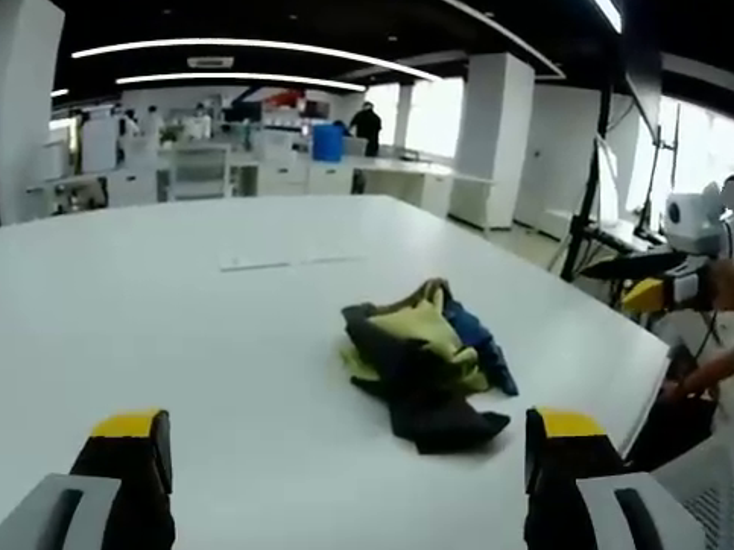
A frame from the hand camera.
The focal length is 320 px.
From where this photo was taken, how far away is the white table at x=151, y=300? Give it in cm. ~41.1 cm
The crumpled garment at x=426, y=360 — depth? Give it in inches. ~12.0 in
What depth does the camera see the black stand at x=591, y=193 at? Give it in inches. ~30.2 in
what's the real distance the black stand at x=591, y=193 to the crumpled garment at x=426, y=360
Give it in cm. ~83.4 cm
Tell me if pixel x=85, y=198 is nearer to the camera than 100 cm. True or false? False
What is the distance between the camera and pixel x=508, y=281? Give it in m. ~0.658 m
